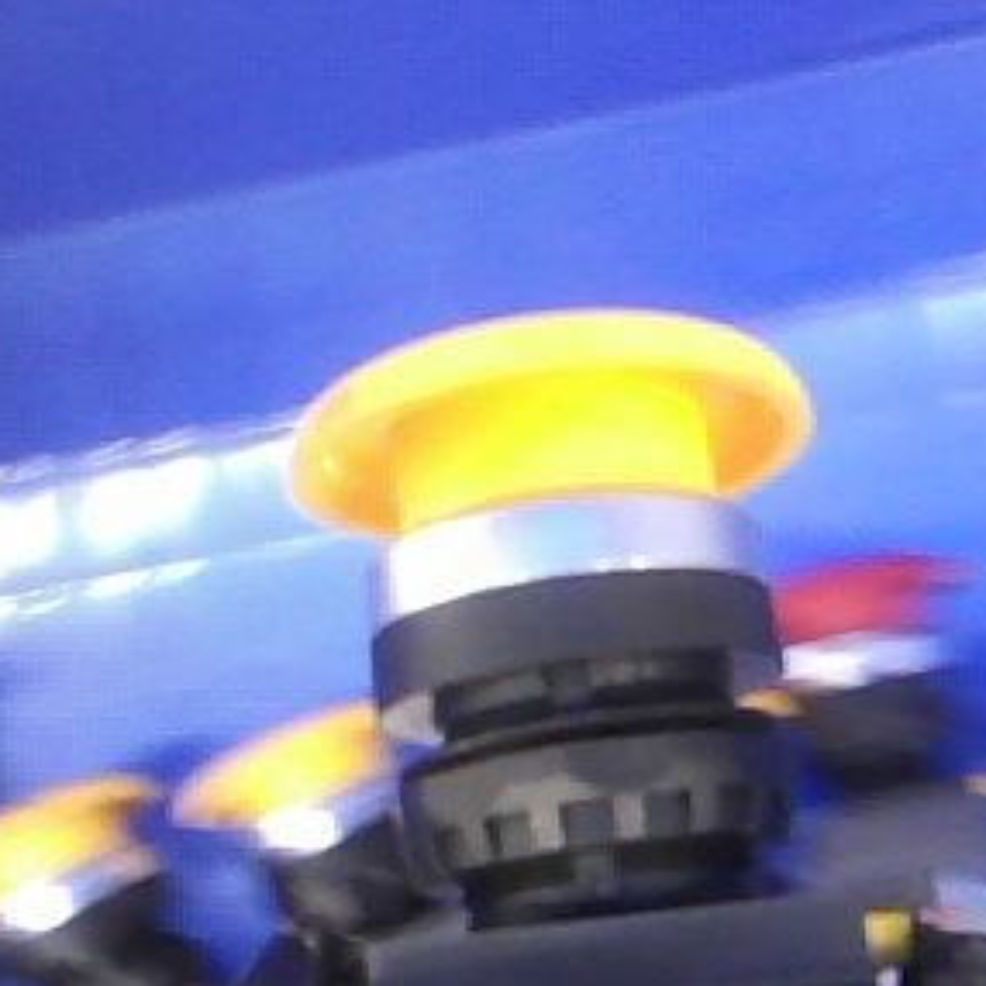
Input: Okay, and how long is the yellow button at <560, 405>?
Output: 3.3 cm
